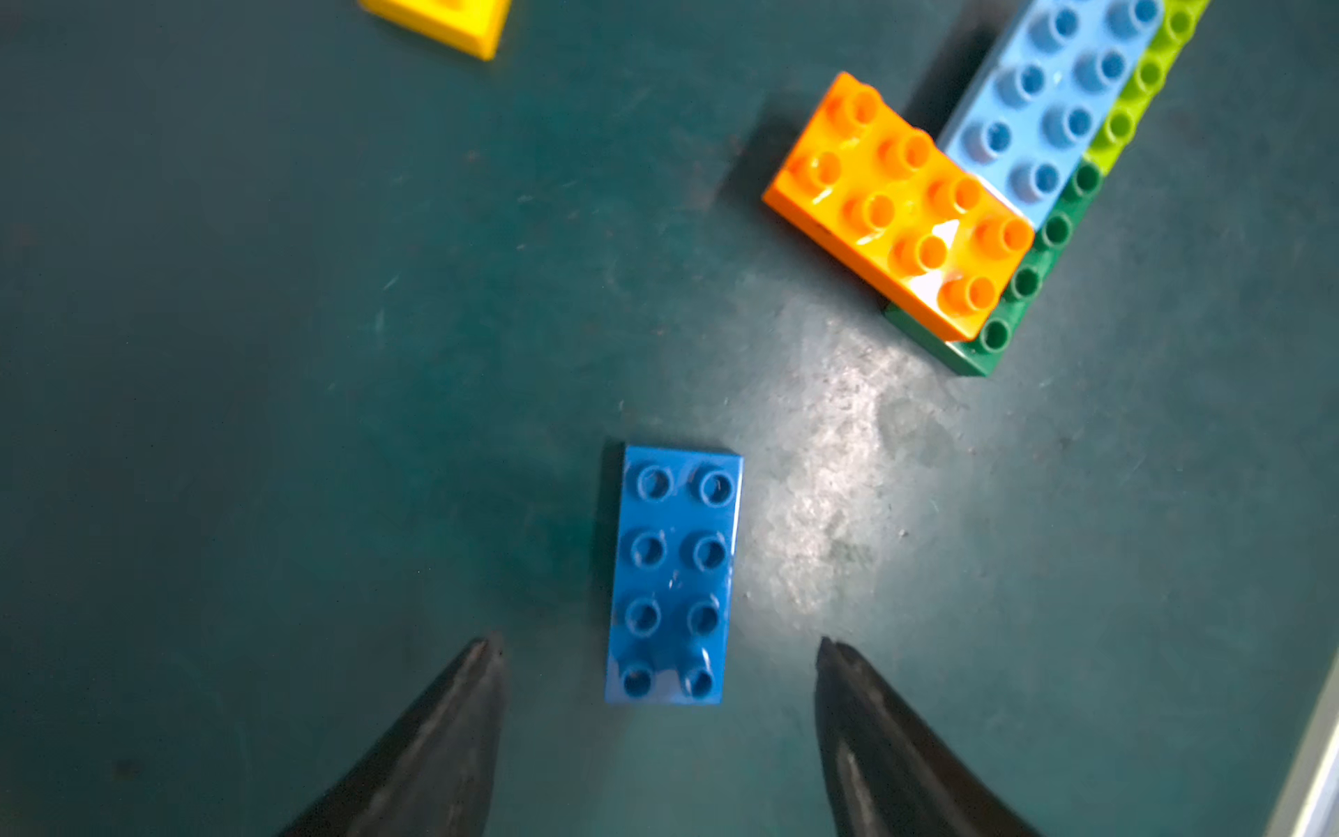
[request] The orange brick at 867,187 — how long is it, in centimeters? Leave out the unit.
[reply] 6.2
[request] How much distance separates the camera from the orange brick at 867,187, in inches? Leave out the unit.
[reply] 4.5
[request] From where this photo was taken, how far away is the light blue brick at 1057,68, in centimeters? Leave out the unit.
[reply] 12.0
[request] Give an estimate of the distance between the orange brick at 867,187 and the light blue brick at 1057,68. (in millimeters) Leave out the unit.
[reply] 60
